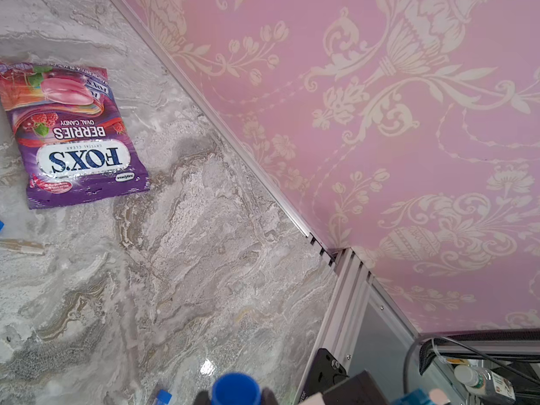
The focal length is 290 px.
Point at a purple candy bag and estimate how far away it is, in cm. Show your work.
Position in the image: (81, 162)
Endpoints: (15, 137), (116, 107)
Size in the image = sqrt((116 - 15)**2 + (137 - 107)**2) = 105 px
True size ~ 11.5 cm
Depth = focal length * true size / size in the image = 290 * 11.5 / 105 = 31.8 cm
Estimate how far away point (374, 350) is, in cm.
57.5
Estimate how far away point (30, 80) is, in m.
0.311
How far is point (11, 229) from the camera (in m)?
0.300
